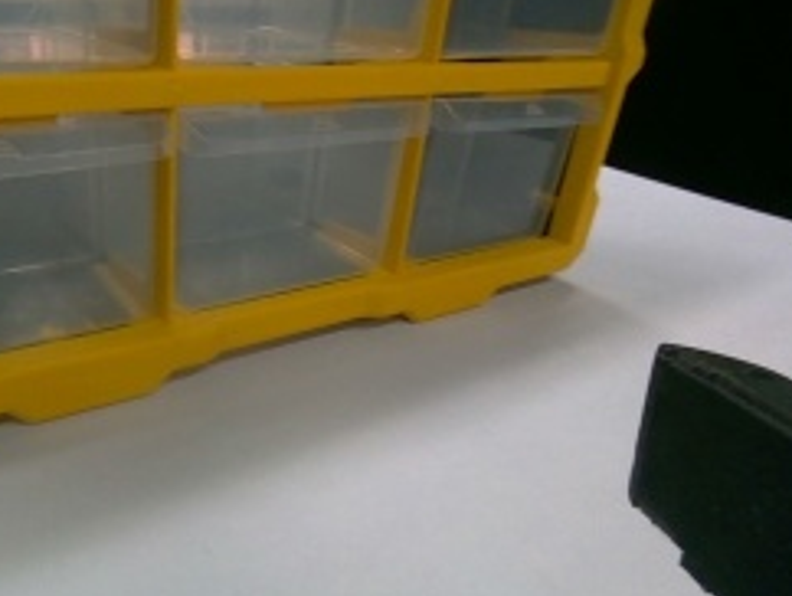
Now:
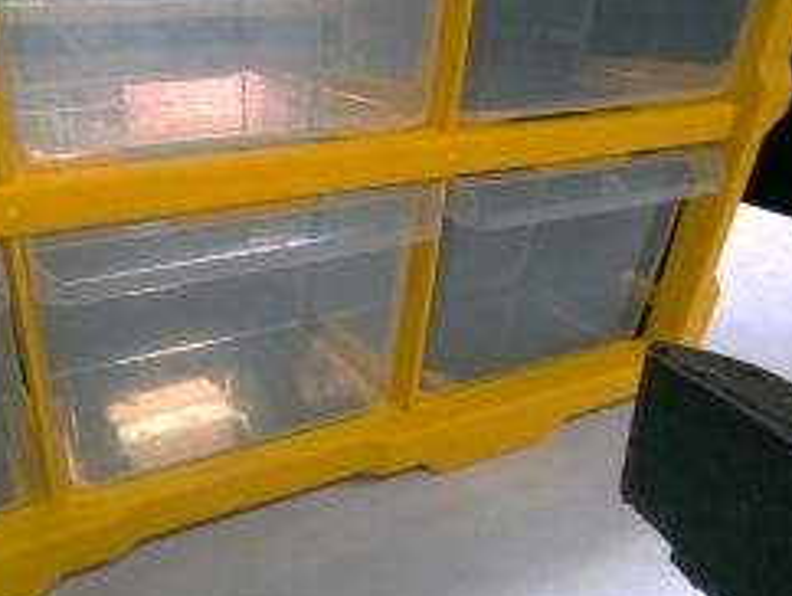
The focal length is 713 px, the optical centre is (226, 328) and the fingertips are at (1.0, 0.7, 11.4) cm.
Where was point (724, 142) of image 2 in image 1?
[602, 89]
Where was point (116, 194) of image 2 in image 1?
[237, 85]
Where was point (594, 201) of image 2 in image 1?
[524, 120]
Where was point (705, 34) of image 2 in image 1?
[587, 12]
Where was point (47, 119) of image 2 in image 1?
[195, 30]
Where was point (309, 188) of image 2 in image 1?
[349, 94]
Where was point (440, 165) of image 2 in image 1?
[428, 86]
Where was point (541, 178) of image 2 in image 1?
[490, 101]
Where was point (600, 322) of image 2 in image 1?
[518, 227]
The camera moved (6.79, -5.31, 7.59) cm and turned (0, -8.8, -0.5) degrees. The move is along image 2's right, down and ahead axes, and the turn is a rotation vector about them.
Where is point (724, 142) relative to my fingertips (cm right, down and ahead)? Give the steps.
Match in image 1: (602, 89)
Lens distortion: small
Without the rotation = (602, 89) rotated by (0, 8.8, 0.5) degrees = (758, 69)
Parallax in y = 69 - 142 = -73 px
Pixels from centre = 69 - 328 = -259 px
Depth = (focal length * move down - pixels from centre * move ahead) / parallax = (713 * (-5.31) - (-259) * 7.59) / (-73) = (-3786.03 - (-1965.81)) / (-73) = -1820.22 / (-73) = 24.9 cm
Right of the camera ≈ 17.6 cm
Down from the camera ≈ -6.6 cm
From the fingertips = (right, down, depth) - fingertips = (17.6, -6.6, 24.9) - (1.0, 0.7, 11.4) = (16.6, -7.3, 13.5) cm
Between the fingers? no
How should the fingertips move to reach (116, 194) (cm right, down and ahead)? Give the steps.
Match in image 1: (237, 85)
Lens distortion: small
Without the rotation = (237, 85) rotated by (0, 8.8, 0.5) degrees = (350, 82)
Parallax in x = 350 - 116 = 234 px
Pixels from centre = 350 - 226 = 124 px
Depth = (focal length * move right - pixels from centre * move ahead) / parallax = (713 * 6.79 - 124 * 7.59) / 234 = (4841.27 - 941.16) / 234 = 3900.11 / 234 = 16.7 cm
Right of the camera = (x - centre x) * depth / focal length = (116 - 226) * 16.7 / 713 = -2.6 cm
Down from the camera = (y - centre y) * depth / focal length = (194 - 328) * 16.7 / 713 = -3.1 cm
From the fingertips = (right, down, depth) - fingertips = (-2.6, -3.1, 16.7) - (1.0, 0.7, 11.4) = (-3.6, -3.8, 5.3) cm
Between the fingers? no
